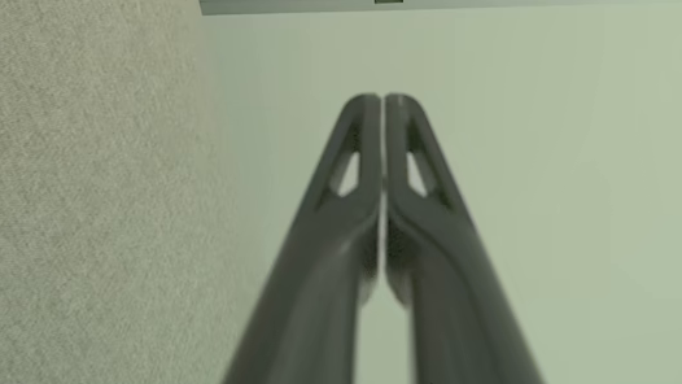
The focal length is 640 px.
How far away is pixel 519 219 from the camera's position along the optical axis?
92.8cm

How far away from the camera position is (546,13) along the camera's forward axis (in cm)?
70.8

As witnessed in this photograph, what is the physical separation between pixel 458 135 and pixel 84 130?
62.6cm

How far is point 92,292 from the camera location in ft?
0.926

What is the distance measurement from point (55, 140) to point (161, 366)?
6.06 inches

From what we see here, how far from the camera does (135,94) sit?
31.5 centimetres

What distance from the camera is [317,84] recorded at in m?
0.804

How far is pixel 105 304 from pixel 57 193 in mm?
64

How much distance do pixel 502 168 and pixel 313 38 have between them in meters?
0.318

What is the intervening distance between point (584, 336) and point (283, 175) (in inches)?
23.09

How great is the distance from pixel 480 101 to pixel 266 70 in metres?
0.277

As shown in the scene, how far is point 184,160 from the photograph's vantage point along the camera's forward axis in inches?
14.95

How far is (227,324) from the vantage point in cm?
46.3

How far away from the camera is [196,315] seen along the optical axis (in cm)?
40.1

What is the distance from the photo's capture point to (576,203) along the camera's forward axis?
2.948ft

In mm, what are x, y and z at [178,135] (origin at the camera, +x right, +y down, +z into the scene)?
(-94, -34, 371)

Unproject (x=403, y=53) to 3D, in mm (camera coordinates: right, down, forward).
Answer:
(79, -171, 762)

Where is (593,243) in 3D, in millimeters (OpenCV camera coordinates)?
(375, 74, 948)
